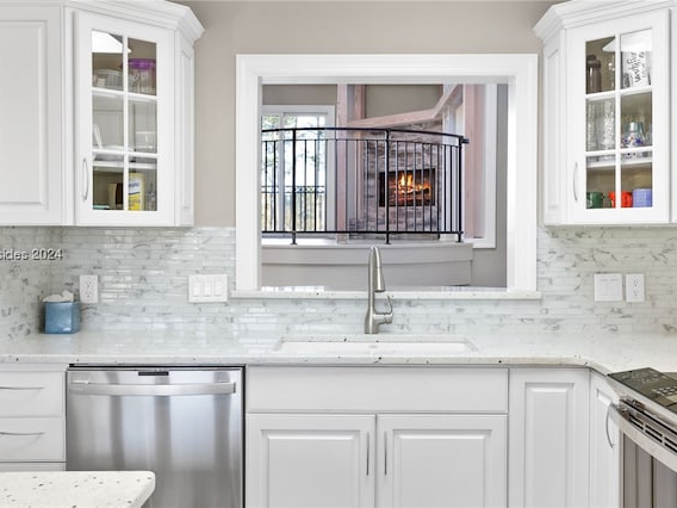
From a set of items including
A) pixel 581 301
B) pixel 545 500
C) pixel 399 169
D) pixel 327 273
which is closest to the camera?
pixel 545 500

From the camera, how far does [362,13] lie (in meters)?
2.76

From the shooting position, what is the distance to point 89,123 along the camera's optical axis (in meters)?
2.44

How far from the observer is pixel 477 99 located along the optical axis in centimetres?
545

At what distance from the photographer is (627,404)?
5.85 ft

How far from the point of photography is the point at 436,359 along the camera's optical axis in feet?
7.24

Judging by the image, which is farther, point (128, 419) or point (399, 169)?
point (399, 169)

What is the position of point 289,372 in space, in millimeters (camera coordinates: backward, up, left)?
(-2246, -433, 180)

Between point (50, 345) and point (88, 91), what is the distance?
3.30 feet

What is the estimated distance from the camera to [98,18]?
2.42m

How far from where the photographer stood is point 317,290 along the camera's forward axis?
111 inches

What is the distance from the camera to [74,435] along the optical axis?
89.1 inches

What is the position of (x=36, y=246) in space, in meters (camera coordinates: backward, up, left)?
(-2.72, 0.03, 1.32)

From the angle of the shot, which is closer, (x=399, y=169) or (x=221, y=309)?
(x=221, y=309)

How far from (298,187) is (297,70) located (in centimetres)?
462

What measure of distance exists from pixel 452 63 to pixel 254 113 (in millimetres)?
917

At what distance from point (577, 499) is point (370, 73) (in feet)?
6.32

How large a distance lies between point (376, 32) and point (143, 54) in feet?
3.31

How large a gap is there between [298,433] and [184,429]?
414 millimetres

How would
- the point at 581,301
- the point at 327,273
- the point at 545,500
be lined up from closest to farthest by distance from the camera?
1. the point at 545,500
2. the point at 581,301
3. the point at 327,273

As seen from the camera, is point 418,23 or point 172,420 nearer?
point 172,420

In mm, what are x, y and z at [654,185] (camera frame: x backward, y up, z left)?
(-2300, 260, -1202)

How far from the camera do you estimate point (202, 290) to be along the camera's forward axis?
9.16 ft
